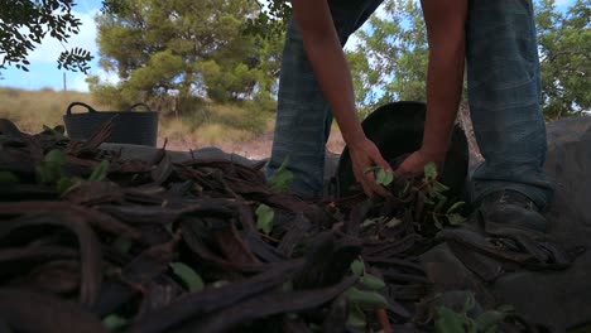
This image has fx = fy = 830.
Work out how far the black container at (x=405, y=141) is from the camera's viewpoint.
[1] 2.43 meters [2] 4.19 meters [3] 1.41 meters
1
